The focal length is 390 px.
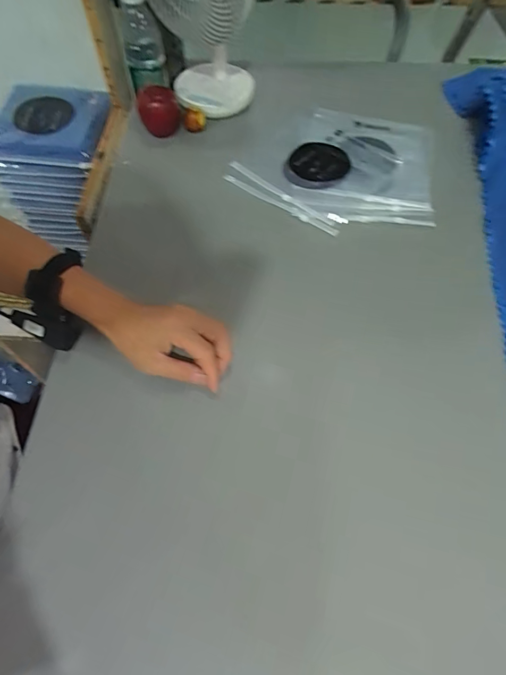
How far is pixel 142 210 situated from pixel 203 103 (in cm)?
21.2

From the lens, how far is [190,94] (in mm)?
642

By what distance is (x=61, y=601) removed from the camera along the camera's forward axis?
0.361 meters

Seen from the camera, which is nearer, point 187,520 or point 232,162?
point 187,520

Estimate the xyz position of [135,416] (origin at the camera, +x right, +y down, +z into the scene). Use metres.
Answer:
(-0.131, 0.089, 0.441)

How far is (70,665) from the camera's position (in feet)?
1.086

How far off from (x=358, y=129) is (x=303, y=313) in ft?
1.067

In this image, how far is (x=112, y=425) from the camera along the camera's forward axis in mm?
438

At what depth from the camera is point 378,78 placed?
79.2 cm

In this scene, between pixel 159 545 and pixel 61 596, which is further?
pixel 159 545

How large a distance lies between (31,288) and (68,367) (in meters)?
0.095

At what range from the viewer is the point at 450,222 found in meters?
0.535

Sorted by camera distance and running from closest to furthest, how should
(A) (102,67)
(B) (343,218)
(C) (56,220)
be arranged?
(B) (343,218) < (A) (102,67) < (C) (56,220)

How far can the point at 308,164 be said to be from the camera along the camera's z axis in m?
0.594

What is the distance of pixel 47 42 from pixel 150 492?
688 mm

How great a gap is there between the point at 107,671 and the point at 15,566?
127mm

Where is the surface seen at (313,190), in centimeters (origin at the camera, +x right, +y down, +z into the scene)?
(8.8, -21.4, 57.4)

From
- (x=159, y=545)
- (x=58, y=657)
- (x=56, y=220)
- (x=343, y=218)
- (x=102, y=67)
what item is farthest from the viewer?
(x=56, y=220)

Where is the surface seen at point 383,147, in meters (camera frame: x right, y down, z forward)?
(0.205, -0.298, 0.618)

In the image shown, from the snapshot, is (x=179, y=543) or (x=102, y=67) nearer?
(x=179, y=543)

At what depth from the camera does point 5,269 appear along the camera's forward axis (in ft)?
1.347

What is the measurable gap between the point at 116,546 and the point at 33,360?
686 mm

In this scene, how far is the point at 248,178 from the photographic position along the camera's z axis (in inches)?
23.04
